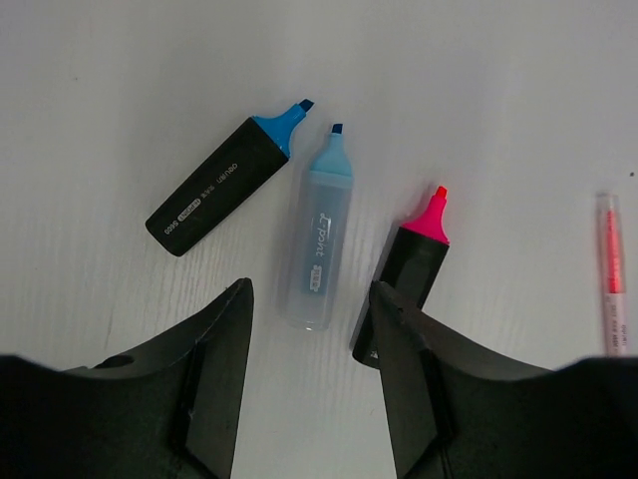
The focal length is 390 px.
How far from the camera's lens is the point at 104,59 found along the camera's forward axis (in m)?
0.186

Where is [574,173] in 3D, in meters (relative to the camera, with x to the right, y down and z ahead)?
(0.139, -0.038, 0.211)

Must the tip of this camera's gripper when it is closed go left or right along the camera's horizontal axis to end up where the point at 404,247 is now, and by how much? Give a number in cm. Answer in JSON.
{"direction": "right", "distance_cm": 4.3}

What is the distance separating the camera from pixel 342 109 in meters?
0.197

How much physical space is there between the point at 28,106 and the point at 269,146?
11.9 centimetres

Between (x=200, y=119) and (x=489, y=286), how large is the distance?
17.6 centimetres

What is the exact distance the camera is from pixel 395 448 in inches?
4.36

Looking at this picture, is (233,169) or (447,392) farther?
(233,169)

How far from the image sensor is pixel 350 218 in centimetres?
20.3

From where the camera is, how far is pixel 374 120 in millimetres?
199

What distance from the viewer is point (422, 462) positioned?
8.5 cm

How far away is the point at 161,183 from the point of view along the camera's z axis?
0.193m

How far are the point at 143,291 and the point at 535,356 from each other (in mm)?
217

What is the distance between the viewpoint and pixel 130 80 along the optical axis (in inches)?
7.38

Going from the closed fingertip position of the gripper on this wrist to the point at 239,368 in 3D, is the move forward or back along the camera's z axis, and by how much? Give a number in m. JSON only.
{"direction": "back", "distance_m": 0.029}

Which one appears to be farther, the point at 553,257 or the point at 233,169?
the point at 553,257

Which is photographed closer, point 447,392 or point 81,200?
point 447,392

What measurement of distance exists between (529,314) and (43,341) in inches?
10.17

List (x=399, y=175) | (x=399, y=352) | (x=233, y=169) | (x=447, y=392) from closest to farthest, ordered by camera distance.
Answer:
(x=447, y=392) < (x=399, y=352) < (x=233, y=169) < (x=399, y=175)

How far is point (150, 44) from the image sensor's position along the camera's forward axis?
0.613 ft

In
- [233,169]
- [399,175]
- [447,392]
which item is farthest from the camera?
[399,175]

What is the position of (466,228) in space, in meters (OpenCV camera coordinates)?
(0.078, -0.008, 0.208)

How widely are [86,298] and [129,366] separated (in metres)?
0.149

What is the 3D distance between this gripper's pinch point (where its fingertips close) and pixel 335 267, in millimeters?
56

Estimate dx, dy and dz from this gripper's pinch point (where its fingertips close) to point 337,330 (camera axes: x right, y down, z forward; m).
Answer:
(0.011, 0.027, 0.057)

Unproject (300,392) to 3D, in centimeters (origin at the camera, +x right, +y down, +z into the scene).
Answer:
(-1.1, 8.0, 20.8)

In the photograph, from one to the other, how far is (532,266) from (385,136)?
0.109m
